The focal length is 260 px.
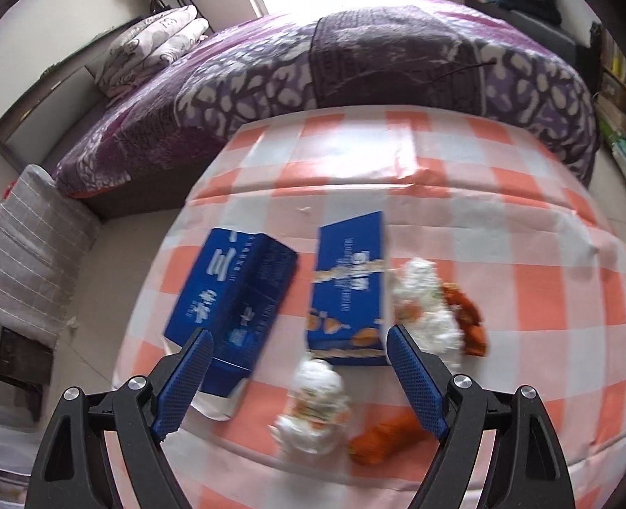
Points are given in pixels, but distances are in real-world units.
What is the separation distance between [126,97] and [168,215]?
915 mm

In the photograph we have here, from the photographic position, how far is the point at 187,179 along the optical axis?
58.0cm

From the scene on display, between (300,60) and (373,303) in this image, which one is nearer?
(373,303)

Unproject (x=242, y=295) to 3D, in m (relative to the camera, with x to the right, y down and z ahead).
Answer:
(-0.050, 0.029, 0.177)

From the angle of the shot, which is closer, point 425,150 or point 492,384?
point 492,384

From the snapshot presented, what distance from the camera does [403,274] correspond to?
0.162 meters

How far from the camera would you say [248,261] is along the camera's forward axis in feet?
0.611

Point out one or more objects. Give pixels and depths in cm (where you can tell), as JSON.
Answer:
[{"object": "crumpled white tissue", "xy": [318, 408], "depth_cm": 13.0}, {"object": "grey cushion", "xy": [25, 254]}]

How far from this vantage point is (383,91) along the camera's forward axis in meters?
0.314

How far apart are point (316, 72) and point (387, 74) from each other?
10.5cm

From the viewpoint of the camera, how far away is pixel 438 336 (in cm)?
13.5

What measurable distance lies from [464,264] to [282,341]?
155 millimetres

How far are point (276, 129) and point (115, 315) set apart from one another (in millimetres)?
712

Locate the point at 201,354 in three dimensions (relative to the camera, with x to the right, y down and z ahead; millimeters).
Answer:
(-46, 41, 94)

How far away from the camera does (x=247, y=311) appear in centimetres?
17.9

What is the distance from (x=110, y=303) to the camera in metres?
0.638

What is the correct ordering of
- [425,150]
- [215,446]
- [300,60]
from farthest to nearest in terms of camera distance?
[300,60] → [425,150] → [215,446]

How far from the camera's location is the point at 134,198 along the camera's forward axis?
2.330 feet
